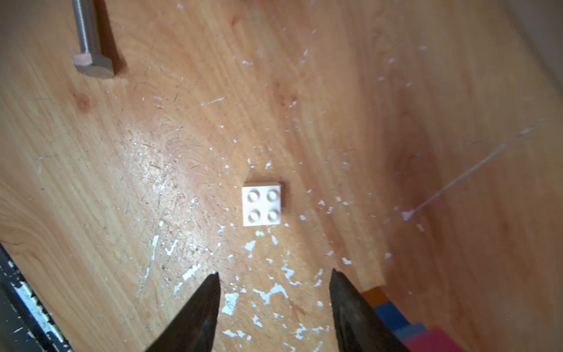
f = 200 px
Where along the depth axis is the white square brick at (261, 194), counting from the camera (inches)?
6.5

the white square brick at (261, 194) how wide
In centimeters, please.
3.2

